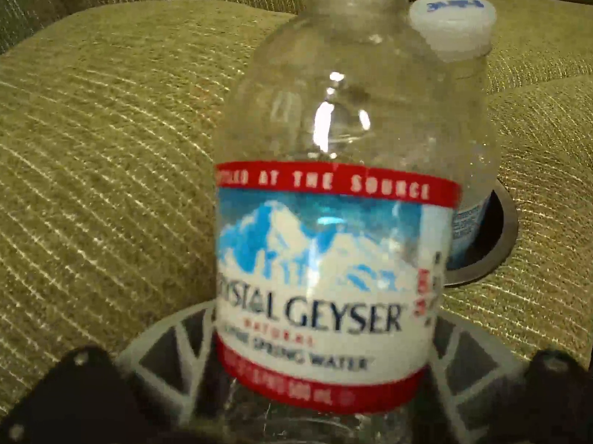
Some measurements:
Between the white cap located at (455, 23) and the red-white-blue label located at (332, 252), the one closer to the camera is the red-white-blue label.
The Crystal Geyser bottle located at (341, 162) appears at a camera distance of 0.08m.
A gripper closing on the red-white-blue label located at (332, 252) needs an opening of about 0.05m.
